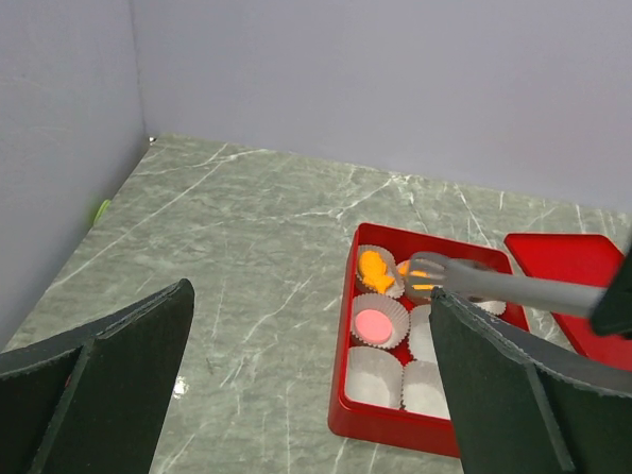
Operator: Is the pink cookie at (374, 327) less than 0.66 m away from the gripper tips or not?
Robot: yes
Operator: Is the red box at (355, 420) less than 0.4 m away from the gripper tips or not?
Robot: yes
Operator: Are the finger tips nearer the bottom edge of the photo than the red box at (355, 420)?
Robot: no
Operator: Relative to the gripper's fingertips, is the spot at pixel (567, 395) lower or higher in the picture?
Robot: lower
